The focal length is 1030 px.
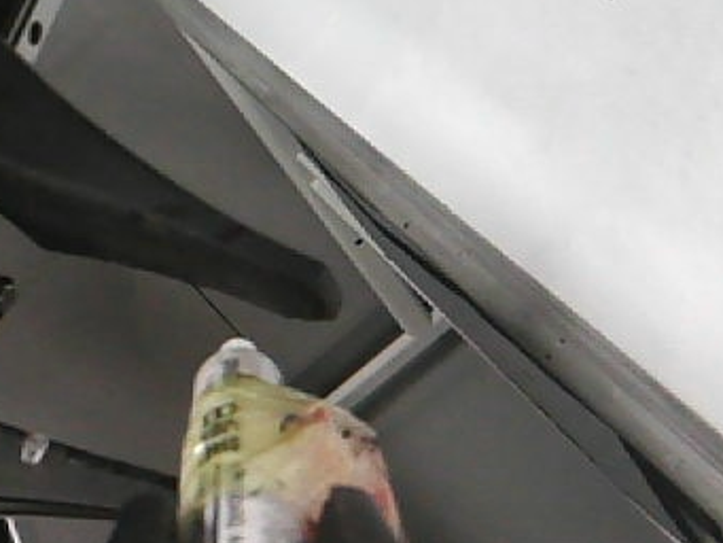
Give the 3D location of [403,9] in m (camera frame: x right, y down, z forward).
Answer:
(0.015, -0.093, 0.376)

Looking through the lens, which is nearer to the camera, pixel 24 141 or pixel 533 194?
pixel 24 141

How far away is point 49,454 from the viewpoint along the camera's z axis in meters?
0.17

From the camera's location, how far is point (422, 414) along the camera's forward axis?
4.616 ft

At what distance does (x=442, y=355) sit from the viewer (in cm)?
143.6

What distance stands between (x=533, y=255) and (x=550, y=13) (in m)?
0.07

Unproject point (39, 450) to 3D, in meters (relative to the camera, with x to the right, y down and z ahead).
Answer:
(-0.053, 0.029, 0.165)

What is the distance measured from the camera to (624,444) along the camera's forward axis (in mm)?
304

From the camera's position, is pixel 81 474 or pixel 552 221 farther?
pixel 552 221

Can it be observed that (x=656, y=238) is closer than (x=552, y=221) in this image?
Yes

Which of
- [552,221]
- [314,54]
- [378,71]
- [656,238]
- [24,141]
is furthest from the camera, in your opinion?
[314,54]

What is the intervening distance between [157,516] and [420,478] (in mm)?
1284

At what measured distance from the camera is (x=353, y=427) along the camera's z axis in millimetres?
135

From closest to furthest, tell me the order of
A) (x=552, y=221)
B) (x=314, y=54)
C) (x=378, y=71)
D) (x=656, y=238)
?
(x=656, y=238) < (x=552, y=221) < (x=378, y=71) < (x=314, y=54)

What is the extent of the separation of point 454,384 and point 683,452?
1133 mm

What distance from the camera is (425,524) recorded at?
132.5 cm

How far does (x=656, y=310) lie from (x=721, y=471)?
0.145 ft

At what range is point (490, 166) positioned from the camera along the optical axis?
1.127 ft

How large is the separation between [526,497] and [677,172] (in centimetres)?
106.5

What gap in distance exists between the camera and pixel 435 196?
0.37 metres

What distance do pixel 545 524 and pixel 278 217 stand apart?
1.591 ft

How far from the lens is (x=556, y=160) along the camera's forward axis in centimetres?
31.5

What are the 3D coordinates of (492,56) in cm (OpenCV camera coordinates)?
(4.1, -6.7, 33.5)
